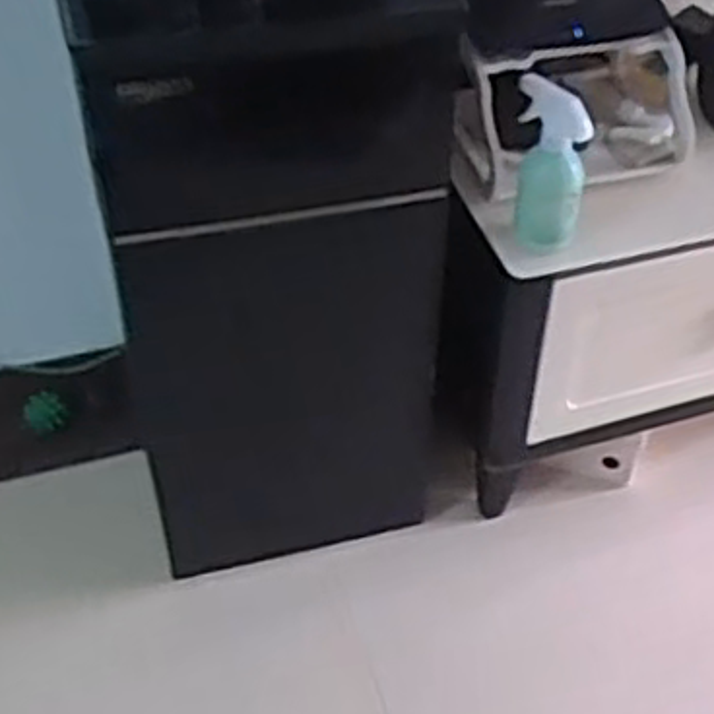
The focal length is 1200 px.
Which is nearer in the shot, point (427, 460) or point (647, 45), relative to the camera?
point (647, 45)

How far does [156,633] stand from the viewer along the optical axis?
142.6cm

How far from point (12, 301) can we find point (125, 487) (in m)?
0.273

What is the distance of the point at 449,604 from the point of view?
1.509 meters

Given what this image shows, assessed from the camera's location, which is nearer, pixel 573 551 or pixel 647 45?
pixel 647 45

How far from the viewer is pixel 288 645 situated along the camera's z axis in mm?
1460

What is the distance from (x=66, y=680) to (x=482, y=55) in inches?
32.80

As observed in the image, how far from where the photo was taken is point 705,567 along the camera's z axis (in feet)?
5.173

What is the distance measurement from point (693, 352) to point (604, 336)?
6.41 inches

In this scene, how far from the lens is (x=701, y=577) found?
1570 millimetres

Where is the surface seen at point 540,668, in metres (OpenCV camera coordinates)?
(0.237, 0.403, 1.516)

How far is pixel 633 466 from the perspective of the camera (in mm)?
1575

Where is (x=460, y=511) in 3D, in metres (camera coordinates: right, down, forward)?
(0.137, 0.203, 1.557)

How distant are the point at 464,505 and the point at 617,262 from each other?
0.439 m

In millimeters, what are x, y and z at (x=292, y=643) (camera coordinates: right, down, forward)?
(-77, 348, 1460)

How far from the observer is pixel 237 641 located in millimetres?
1447

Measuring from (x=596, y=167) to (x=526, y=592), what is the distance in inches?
21.88

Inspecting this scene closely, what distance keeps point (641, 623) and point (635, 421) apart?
282mm

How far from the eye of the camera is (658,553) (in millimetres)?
1567

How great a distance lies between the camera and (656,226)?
1.297 m
